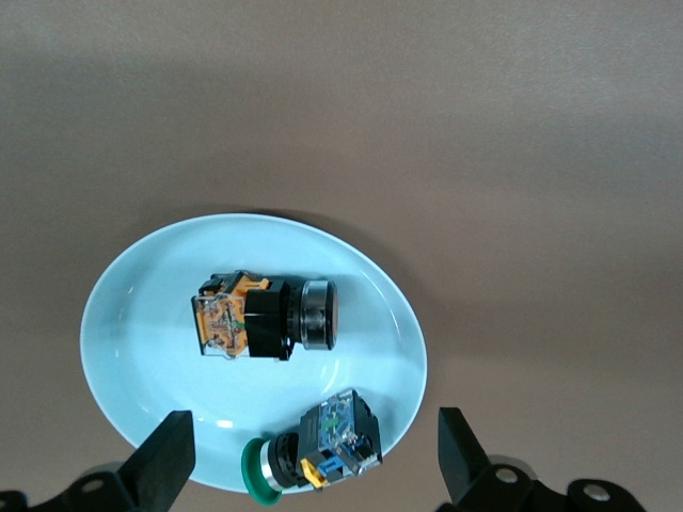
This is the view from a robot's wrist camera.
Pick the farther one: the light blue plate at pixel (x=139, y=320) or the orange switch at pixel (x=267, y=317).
I think the light blue plate.
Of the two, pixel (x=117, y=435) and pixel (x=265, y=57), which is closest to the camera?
Pixel (x=265, y=57) is closest.
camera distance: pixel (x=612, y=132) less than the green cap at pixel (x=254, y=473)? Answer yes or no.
Yes
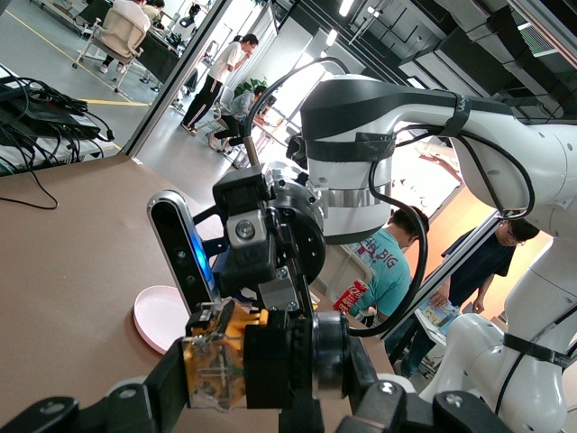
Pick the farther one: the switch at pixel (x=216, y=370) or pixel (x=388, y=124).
I think pixel (x=388, y=124).
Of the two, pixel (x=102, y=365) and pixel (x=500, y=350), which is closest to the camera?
Pixel (x=102, y=365) is closest.
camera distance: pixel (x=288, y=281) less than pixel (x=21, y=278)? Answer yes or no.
Yes
